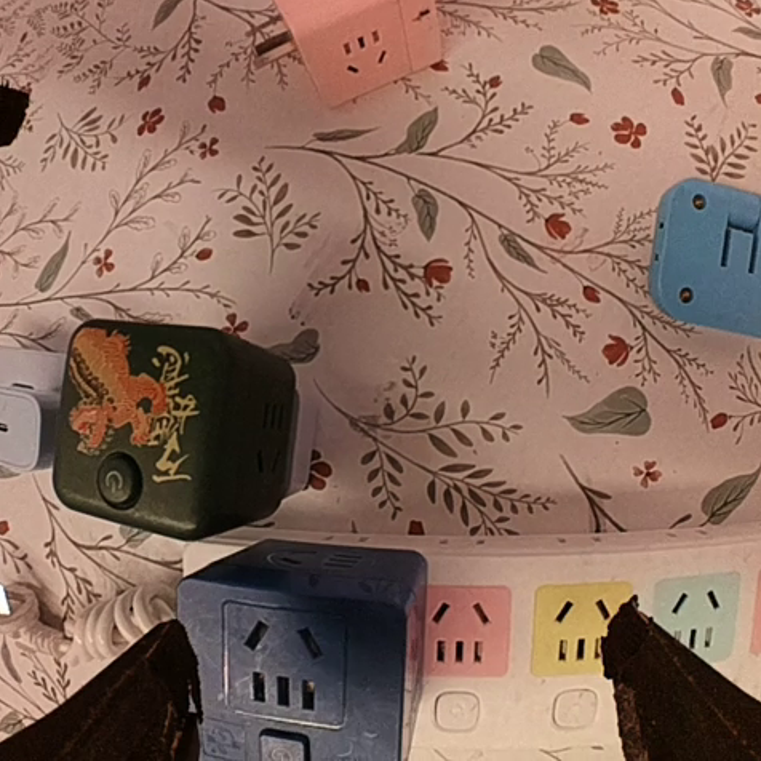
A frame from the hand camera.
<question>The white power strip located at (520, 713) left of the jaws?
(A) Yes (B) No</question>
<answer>B</answer>
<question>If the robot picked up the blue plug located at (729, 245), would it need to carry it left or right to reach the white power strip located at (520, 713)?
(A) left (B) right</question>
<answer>A</answer>
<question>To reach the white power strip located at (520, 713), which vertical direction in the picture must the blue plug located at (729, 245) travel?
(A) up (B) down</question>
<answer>B</answer>
